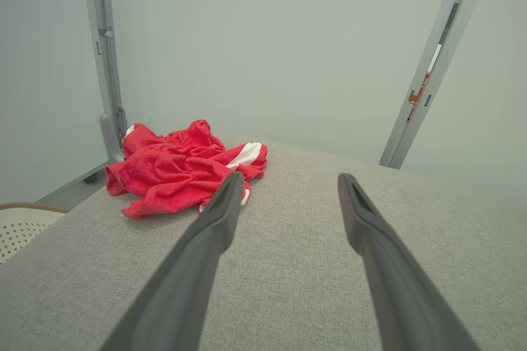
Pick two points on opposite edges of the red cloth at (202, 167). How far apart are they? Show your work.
Physical span ≈ 21.6 cm
Edge pixels: (106, 172), (266, 164)
Span in the image = √((266 − 106)² + (172 − 164)²) = 160 px
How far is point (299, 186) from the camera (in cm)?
36.4
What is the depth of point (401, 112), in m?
0.727
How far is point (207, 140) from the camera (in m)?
0.382
